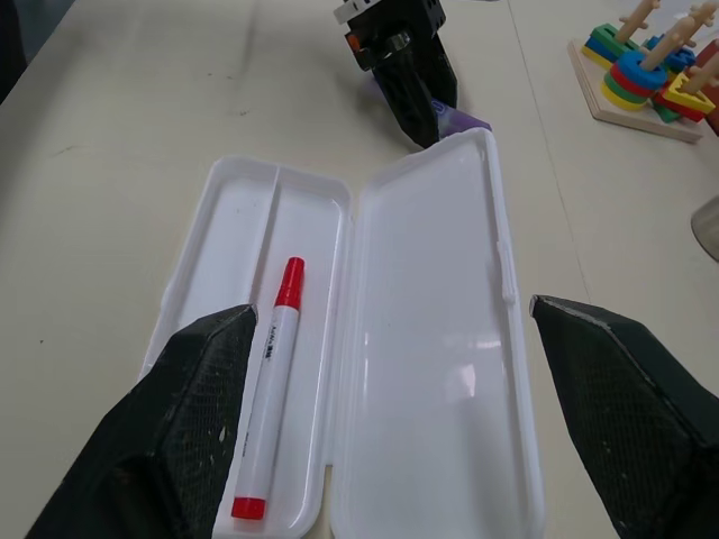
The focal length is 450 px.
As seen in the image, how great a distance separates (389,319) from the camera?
22.4 centimetres

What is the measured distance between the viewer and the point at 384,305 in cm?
23.0

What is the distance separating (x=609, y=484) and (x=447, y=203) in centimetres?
16.6

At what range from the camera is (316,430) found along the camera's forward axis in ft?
0.701

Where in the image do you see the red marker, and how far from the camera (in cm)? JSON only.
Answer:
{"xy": [271, 405], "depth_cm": 21.0}

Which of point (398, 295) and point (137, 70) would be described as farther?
point (137, 70)

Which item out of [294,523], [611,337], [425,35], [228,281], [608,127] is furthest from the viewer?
[608,127]

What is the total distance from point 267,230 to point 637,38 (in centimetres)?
52.7

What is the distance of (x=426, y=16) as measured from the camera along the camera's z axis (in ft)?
0.963

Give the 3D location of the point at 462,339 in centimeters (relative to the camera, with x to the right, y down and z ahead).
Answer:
(4.5, 2.9, 18.5)

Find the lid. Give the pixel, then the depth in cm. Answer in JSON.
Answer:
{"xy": [438, 370], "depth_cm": 18.8}

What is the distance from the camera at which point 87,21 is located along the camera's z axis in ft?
1.052

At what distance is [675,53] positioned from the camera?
1.591 ft

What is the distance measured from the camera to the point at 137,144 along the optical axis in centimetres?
27.3

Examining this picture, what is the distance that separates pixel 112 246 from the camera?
233 mm

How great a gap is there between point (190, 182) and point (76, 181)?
2.42 inches

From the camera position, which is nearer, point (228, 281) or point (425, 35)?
point (228, 281)

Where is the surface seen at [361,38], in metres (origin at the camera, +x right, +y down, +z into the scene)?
(0.004, -0.159, 0.302)

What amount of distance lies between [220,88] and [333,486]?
274 millimetres
